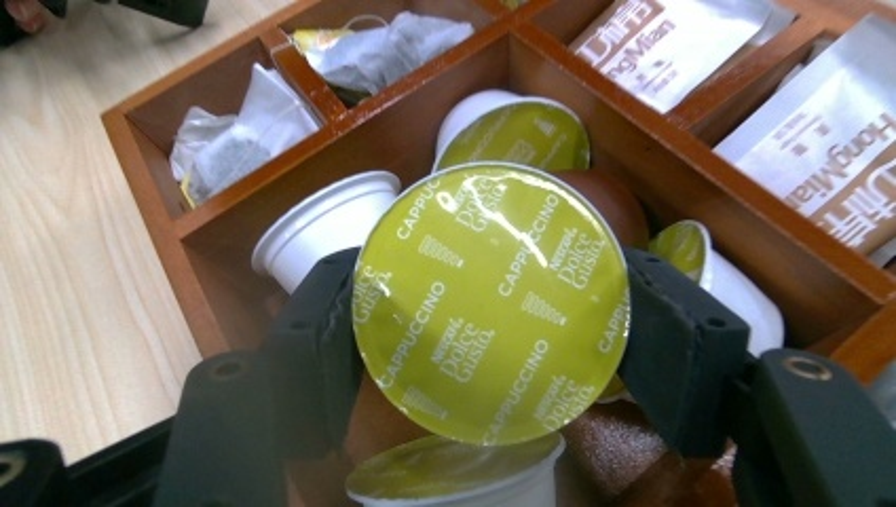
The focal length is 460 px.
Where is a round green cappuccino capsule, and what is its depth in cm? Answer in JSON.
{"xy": [489, 305], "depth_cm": 8.2}
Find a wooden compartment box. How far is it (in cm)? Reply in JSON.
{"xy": [829, 290], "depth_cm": 10.2}
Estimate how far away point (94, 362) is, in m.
0.174
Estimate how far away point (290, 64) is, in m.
0.155
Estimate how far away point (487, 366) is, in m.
0.082
